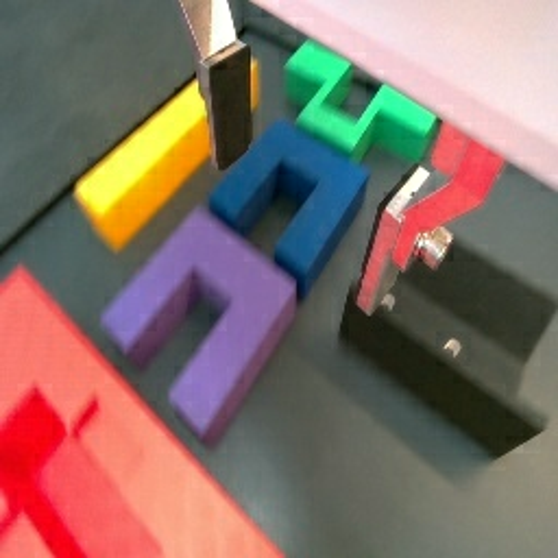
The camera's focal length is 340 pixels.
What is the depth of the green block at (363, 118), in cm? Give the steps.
Real size ≈ 15.9 cm
Edge pixels: (287, 72), (423, 154)
Size in the image = sqrt((423 - 287)^2 + (154 - 72)^2) = 159 px
Distance from the camera = focal length * real size / size in the image = 340 * 15.9 / 159 = 34.0 cm
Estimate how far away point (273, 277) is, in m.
0.249
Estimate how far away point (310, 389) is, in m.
0.243
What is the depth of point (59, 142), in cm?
32.2
